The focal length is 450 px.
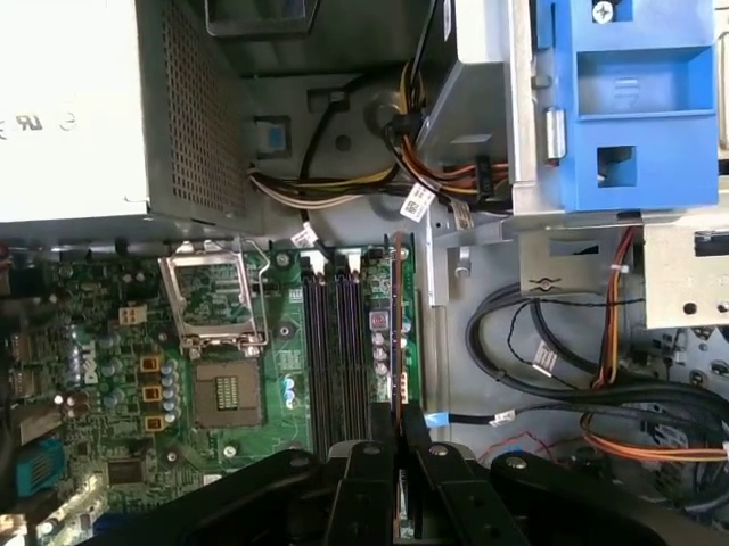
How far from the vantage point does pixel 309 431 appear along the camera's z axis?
0.910ft

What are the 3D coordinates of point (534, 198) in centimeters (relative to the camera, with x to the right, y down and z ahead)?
(4.9, -2.3, 12.9)

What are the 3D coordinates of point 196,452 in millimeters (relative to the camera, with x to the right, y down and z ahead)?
(-105, 108, 277)

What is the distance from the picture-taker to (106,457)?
277 mm

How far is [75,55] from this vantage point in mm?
127

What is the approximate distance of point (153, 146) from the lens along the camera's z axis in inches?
5.26

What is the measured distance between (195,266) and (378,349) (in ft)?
0.398

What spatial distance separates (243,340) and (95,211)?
0.497ft

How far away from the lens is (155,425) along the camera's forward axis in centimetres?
27.1

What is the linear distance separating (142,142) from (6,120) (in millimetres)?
40

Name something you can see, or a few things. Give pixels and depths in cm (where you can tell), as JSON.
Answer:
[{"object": "open socket", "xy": [222, 347], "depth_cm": 27.3}, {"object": "ram", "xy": [399, 330]}]

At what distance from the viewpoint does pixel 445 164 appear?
0.257 metres

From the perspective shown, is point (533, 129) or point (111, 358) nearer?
point (533, 129)

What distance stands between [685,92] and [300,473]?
14.2cm

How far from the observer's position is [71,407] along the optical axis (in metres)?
0.274

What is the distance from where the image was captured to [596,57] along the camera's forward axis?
0.393 ft

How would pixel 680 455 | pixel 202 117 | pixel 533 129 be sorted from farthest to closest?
pixel 680 455
pixel 202 117
pixel 533 129

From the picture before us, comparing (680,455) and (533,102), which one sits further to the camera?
(680,455)
